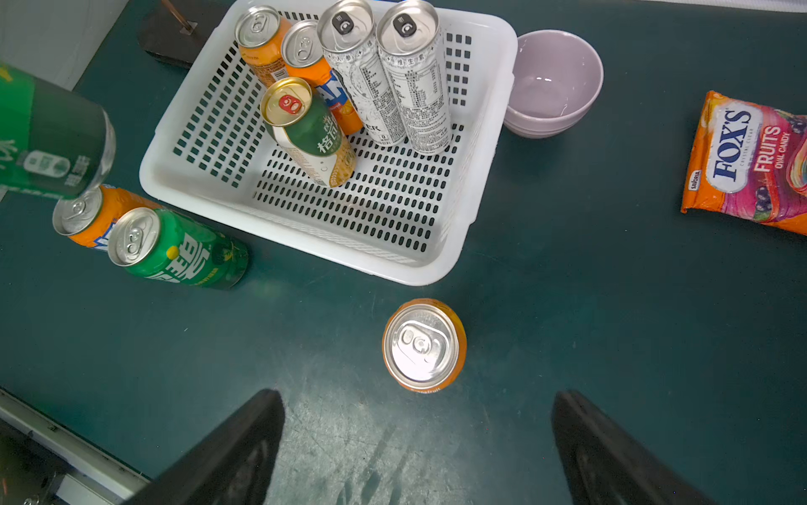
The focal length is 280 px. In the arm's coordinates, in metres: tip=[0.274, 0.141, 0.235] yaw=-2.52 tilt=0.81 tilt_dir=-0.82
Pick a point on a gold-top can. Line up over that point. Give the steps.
Gold-top can: pixel (424, 346)
Where the gripper would land: (434, 379)
Error right in the image ≈ -0.007 m
Error up in the image ≈ 0.021 m
Image right, in the arm's axes = (cos(yaw), sin(yaw)) = (cos(-2.52), sin(-2.52)) = (-0.813, -0.582)
Image up, in the arm's axes = (-sin(yaw), cos(yaw)) = (0.582, -0.813)
Move = error right · image right + error up · image up = -0.007 · (-0.813, -0.582) + 0.021 · (0.582, -0.813) = (0.018, -0.013) m
Target = tip + move = (0.274, 0.141) + (0.018, -0.013) = (0.292, 0.128) m
Distance to move = √(0.018² + (-0.013)²) = 0.022 m
Lined up already (within 0.02 m)? 0.022 ≥ 0.02, so no
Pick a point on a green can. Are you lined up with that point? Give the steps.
Green can: pixel (166, 248)
Where the gripper would land: (434, 379)
Error right in the image ≈ -0.254 m
Error up in the image ≈ 0.103 m
Image right, in the arm's axes = (cos(yaw), sin(yaw)) = (cos(-2.52), sin(-2.52)) = (-0.813, -0.582)
Image up, in the arm's axes = (-sin(yaw), cos(yaw)) = (0.582, -0.813)
Move = error right · image right + error up · image up = -0.254 · (-0.813, -0.582) + 0.103 · (0.582, -0.813) = (0.266, 0.064) m
Target = tip + move = (0.274, 0.141) + (0.266, 0.064) = (0.540, 0.205) m
Distance to move = √(0.266² + 0.064²) = 0.274 m
Lined up (within 0.02 m)? 0.274 ≥ 0.02, so no
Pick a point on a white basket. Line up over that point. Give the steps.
White basket: pixel (388, 225)
Where the gripper would land: (434, 379)
Error right in the image ≈ -0.062 m
Error up in the image ≈ 0.159 m
Image right, in the arm's axes = (cos(yaw), sin(yaw)) = (cos(-2.52), sin(-2.52)) = (-0.813, -0.582)
Image up, in the arm's axes = (-sin(yaw), cos(yaw)) = (0.582, -0.813)
Move = error right · image right + error up · image up = -0.062 · (-0.813, -0.582) + 0.159 · (0.582, -0.813) = (0.143, -0.093) m
Target = tip + move = (0.274, 0.141) + (0.143, -0.093) = (0.417, 0.048) m
Distance to move = √(0.143² + (-0.093)²) = 0.171 m
Lined up already (within 0.02 m)? 0.171 ≥ 0.02, so no
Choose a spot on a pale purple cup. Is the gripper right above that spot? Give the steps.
Pale purple cup: pixel (559, 65)
Where the gripper would land: (434, 379)
Error right in the image ≈ 0.154 m
Error up in the image ≈ 0.323 m
Image right, in the arm's axes = (cos(yaw), sin(yaw)) = (cos(-2.52), sin(-2.52)) = (-0.813, -0.582)
Image up, in the arm's axes = (-sin(yaw), cos(yaw)) = (0.582, -0.813)
Move = error right · image right + error up · image up = 0.154 · (-0.813, -0.582) + 0.323 · (0.582, -0.813) = (0.063, -0.352) m
Target = tip + move = (0.274, 0.141) + (0.063, -0.352) = (0.337, -0.211) m
Distance to move = √(0.063² + (-0.352)²) = 0.358 m
Lined up (within 0.02 m)? 0.358 ≥ 0.02, so no
